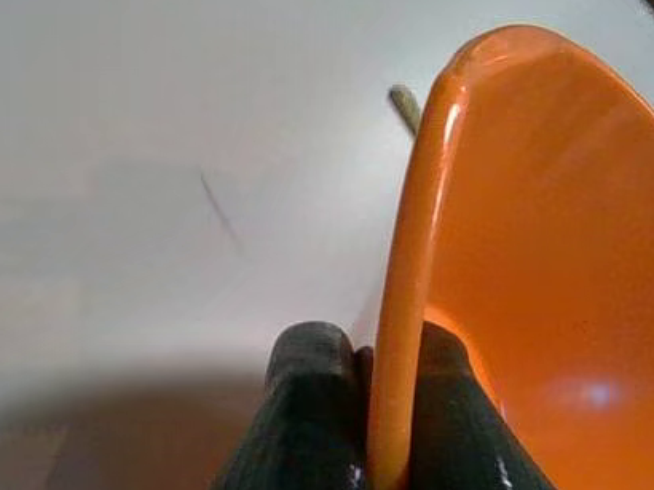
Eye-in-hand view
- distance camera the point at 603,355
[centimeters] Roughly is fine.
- 18 centimeters, roughly.
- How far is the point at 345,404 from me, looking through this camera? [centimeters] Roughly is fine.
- Looks like 7 centimeters.
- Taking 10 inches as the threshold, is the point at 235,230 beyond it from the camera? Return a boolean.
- False
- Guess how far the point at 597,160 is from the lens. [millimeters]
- It's roughly 148 millimeters from the lens.
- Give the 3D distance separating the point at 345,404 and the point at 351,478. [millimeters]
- Estimated: 11 millimeters.
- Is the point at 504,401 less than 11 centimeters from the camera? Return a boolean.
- False
